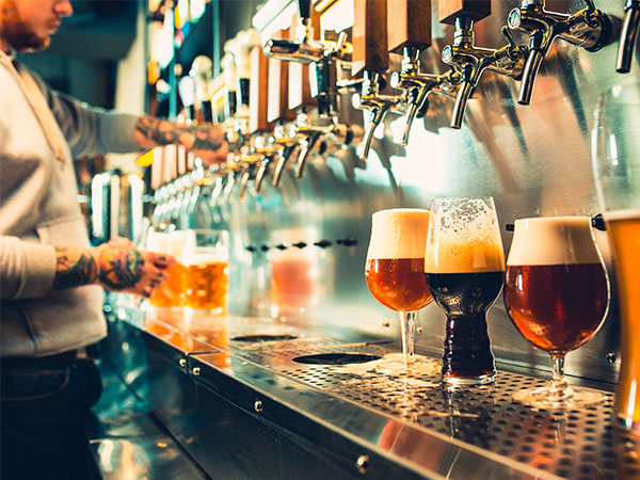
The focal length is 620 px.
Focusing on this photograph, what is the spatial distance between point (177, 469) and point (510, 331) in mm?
657

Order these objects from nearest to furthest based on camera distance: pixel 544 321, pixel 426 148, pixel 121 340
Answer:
pixel 544 321 < pixel 426 148 < pixel 121 340

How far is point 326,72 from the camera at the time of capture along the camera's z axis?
56.2 inches

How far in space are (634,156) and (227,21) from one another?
2.52 m

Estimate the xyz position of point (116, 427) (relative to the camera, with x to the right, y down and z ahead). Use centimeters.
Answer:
(-50, 46, 152)

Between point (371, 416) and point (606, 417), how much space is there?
0.25m

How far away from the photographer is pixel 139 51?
5.25m

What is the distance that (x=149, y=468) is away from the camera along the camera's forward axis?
1.17 m

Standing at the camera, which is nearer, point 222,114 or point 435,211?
point 435,211

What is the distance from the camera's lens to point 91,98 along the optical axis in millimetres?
6574

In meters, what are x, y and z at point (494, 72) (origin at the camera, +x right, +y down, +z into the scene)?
(0.30, -0.29, 1.07)

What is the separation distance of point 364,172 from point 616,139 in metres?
1.04

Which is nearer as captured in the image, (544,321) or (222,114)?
(544,321)

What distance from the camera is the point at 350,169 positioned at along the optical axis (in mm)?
1660

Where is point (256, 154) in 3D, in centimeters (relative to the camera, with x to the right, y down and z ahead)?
(-20, -27, 194)

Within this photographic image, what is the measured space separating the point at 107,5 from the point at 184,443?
15.6 ft

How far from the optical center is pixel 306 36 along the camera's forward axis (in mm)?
1403

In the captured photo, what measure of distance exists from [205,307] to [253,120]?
660 mm

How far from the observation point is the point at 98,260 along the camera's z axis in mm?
1533

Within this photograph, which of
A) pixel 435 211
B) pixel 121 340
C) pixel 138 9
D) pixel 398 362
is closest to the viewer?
pixel 435 211

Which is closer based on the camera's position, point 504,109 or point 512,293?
point 512,293

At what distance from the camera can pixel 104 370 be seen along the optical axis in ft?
7.93

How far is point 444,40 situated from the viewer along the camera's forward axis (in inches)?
50.9
